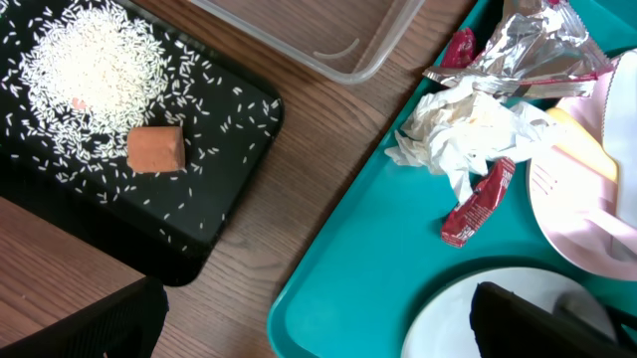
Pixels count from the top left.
Query: If a tag for the gripper must sit beside it facing away from the red sachet seen at (470, 214), should it go on the gripper's left or right side?
Result: left
Query: Which side border of the image, right or left, has more space between it and the foil wrapper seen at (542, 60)?
Result: left
